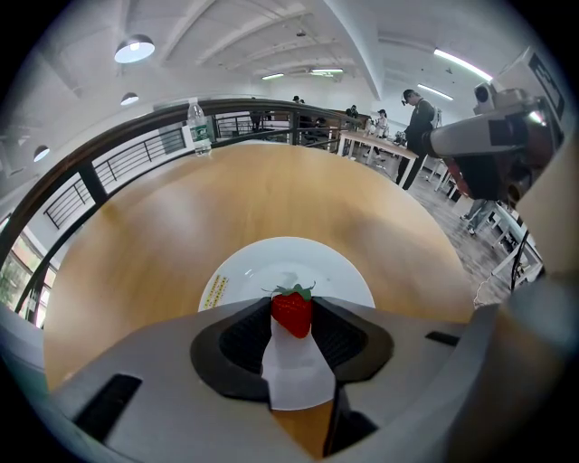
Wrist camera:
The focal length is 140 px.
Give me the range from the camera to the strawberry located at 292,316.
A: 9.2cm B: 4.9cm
A
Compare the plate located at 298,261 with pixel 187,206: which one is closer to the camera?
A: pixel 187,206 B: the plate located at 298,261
B
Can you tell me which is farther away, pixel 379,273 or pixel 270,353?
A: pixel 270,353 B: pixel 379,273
B
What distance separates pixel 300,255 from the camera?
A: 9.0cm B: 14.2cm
B
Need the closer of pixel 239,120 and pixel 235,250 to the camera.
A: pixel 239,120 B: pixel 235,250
B
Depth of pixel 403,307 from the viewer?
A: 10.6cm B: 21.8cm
A
